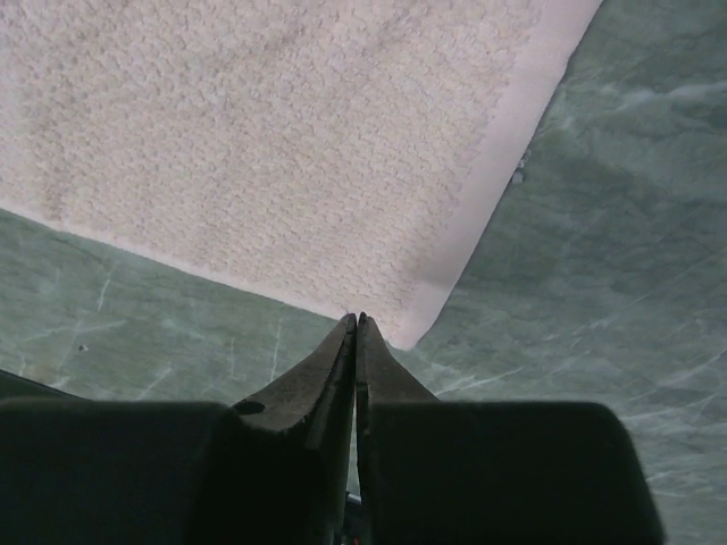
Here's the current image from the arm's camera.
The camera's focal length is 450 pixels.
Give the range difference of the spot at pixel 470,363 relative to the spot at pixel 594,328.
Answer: 2.9 cm
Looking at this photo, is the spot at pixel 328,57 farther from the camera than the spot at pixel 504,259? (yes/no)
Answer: no
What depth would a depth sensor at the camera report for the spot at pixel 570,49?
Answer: 11.0 cm
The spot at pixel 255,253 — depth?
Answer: 18.0 cm
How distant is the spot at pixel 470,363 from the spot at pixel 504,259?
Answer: 6.2 cm
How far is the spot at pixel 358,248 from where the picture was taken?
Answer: 16.7 cm
